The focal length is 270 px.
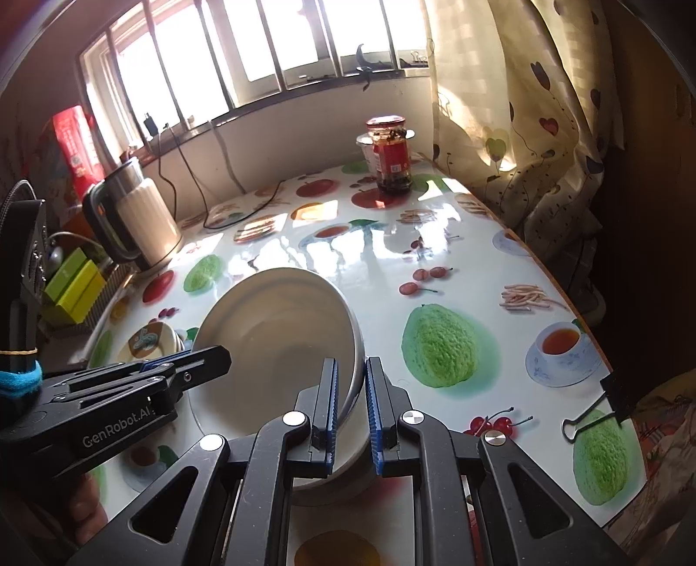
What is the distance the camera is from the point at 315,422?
0.250ft

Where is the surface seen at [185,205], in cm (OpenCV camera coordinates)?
(-45.6, -25.6, 62.3)

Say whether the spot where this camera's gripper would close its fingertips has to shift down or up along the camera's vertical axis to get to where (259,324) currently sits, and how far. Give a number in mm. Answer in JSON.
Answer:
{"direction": "up", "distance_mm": 19}

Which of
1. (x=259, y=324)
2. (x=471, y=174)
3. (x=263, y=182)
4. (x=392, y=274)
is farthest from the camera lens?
(x=263, y=182)

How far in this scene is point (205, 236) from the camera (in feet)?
1.644

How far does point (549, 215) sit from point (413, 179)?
11.57 inches

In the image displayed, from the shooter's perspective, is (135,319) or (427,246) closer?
(427,246)

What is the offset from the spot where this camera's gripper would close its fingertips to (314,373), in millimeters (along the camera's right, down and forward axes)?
(-20, 8, 21)

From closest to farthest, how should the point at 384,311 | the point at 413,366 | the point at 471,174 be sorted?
1. the point at 413,366
2. the point at 384,311
3. the point at 471,174

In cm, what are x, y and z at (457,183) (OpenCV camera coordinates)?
(20.3, -20.8, 43.6)

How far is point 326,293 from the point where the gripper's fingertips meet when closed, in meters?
0.042

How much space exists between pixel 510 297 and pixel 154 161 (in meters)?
0.845

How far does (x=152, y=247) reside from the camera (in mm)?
431

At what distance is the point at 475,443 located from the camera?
0.066m

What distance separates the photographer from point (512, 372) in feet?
0.641

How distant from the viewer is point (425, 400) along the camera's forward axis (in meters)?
0.201

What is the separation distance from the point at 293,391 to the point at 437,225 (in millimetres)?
303

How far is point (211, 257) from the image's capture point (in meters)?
0.428

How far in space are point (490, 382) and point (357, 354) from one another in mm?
152

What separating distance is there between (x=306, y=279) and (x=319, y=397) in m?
0.075

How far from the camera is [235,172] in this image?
23.95 inches

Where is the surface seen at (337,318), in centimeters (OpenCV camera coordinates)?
(-0.5, 1.1, 14.1)

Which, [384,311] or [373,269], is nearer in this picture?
[384,311]

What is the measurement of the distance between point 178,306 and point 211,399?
286 mm

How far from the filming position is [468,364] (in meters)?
0.213

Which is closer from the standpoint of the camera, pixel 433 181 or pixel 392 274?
pixel 392 274

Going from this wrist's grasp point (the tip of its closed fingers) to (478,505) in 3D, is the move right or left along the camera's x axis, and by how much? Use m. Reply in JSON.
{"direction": "right", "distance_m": 0.034}
